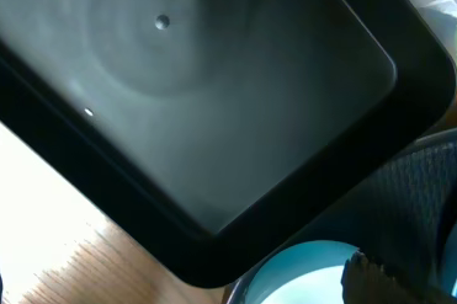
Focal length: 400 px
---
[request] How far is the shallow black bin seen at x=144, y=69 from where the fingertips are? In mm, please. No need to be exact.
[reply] Measured from the fingertips, the shallow black bin seen at x=144, y=69 is 161 mm away.
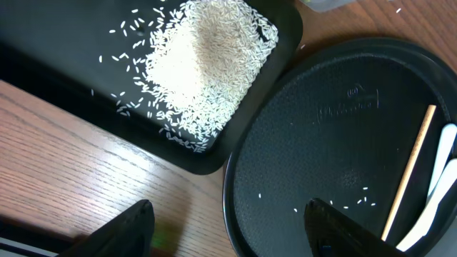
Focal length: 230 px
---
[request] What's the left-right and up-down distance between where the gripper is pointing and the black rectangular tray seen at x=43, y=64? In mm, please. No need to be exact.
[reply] In the plane normal to the approach direction, the tool must move to align with the black rectangular tray seen at x=43, y=64 by 179 mm left and 31 mm up.
